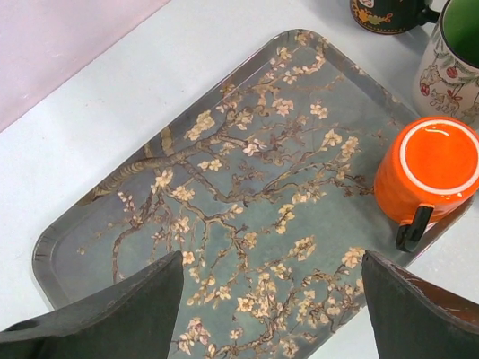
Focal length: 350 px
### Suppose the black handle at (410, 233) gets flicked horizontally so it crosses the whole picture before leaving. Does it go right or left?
Left

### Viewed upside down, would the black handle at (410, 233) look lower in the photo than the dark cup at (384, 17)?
No

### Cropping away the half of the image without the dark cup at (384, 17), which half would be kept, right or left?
Right

